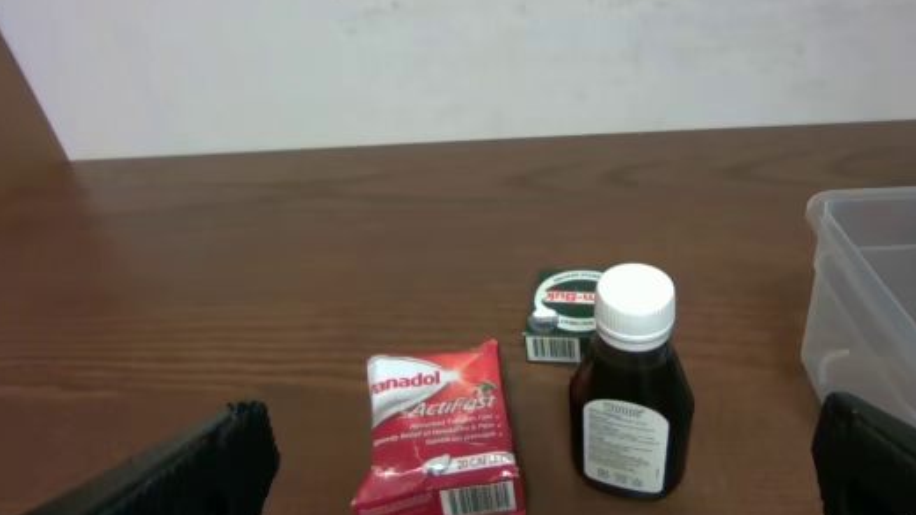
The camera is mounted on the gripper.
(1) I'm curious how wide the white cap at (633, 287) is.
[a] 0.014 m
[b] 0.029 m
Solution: b
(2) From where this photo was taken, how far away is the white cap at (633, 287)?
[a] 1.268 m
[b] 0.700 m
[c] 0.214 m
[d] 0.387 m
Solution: c
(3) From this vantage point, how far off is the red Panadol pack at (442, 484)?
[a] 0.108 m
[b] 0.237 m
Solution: b
